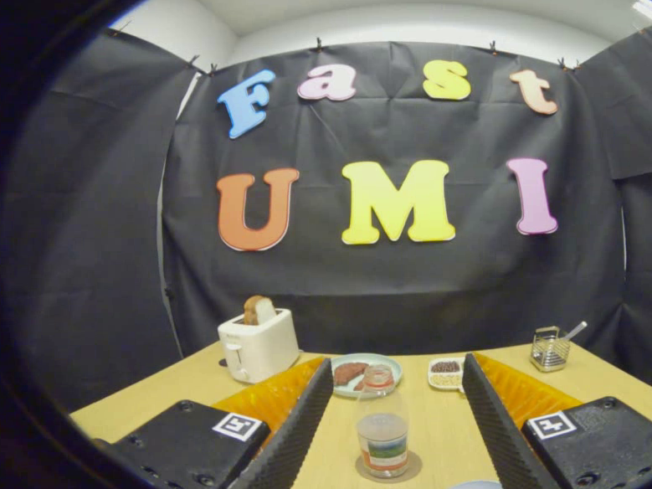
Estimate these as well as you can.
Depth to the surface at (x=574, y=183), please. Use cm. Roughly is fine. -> 66 centimeters
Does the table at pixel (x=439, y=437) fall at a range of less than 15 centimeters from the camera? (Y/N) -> N
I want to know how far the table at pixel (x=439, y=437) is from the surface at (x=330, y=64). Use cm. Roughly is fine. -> 138 centimeters
